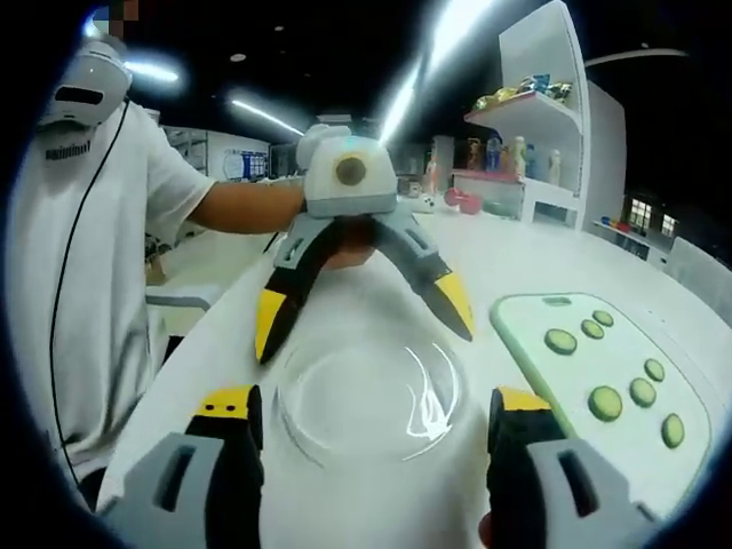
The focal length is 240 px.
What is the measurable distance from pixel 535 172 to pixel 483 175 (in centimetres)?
30.7

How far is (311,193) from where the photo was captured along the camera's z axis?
0.589 ft

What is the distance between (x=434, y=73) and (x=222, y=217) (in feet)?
14.347

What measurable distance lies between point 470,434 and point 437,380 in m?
0.044

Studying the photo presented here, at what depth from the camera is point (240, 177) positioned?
5.194m

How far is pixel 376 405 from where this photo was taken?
12.3cm

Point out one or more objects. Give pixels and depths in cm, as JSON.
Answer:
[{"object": "dish", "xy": [372, 400], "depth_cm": 12.6}]

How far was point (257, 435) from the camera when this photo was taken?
7.5 centimetres

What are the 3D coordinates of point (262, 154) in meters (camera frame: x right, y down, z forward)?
(-3.283, -3.405, 5.632)

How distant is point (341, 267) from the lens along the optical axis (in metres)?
0.232

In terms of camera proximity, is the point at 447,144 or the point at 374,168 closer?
the point at 374,168

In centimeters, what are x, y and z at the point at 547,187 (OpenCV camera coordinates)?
(64.0, -33.6, 70.9)

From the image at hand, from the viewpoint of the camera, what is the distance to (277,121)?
4.797 metres

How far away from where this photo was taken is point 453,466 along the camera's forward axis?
0.085 meters

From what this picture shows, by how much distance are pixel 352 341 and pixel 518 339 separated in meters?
0.132

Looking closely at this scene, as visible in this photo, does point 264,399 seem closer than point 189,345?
Yes

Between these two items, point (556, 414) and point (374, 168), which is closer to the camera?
point (556, 414)

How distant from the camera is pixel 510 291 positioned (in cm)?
25.3
